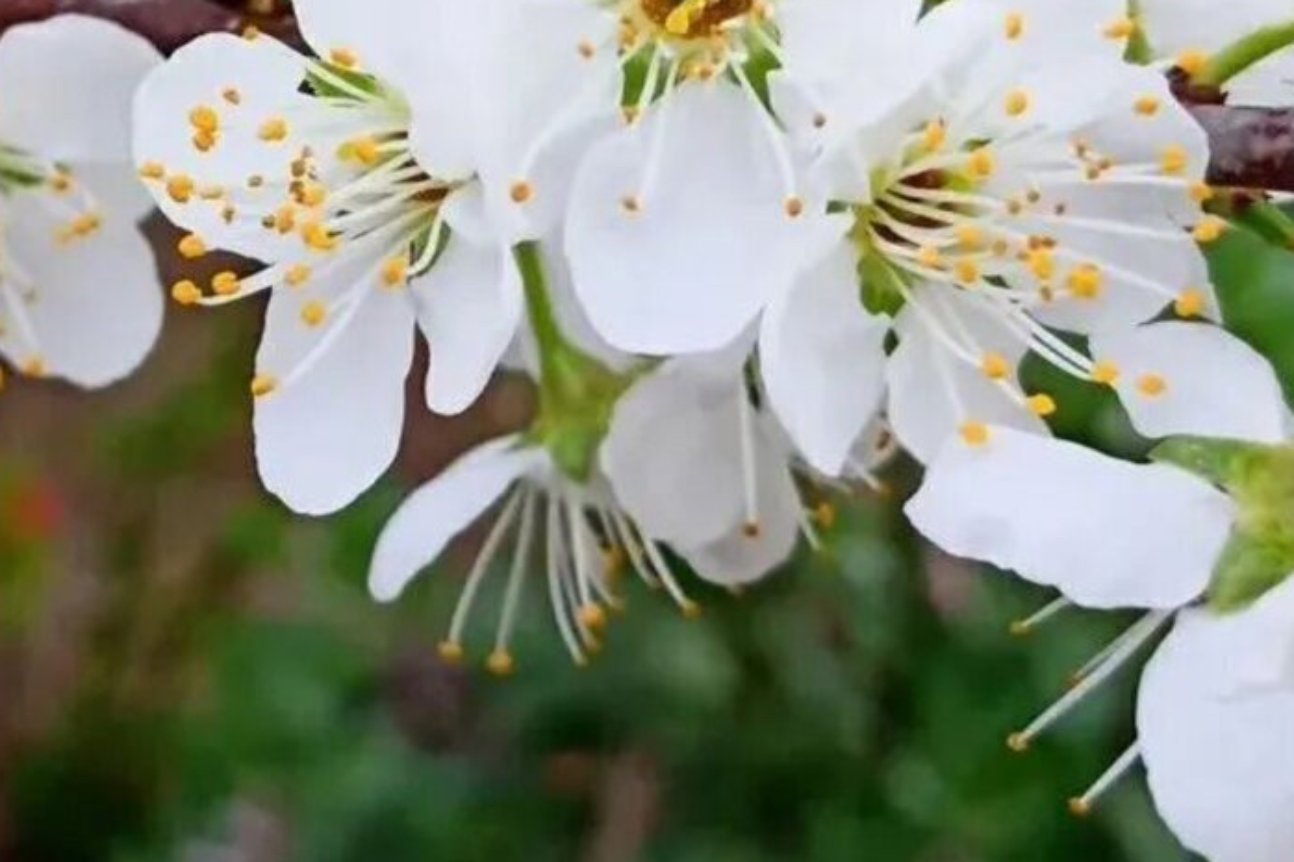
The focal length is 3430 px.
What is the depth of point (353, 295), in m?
0.151
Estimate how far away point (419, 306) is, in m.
0.150
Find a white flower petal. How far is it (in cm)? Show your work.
Pixel: (1074, 519)
Opposite edges: (920, 482), (1220, 549)
Size in pixels = sqrt((1220 - 920)^2 + (549 - 482)^2) = 307 px
Real size: about 1.3 cm
Depth = focal length * real size / size in pixels = 3430 * 1.3 / 307 = 14.5 cm
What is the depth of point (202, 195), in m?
0.152
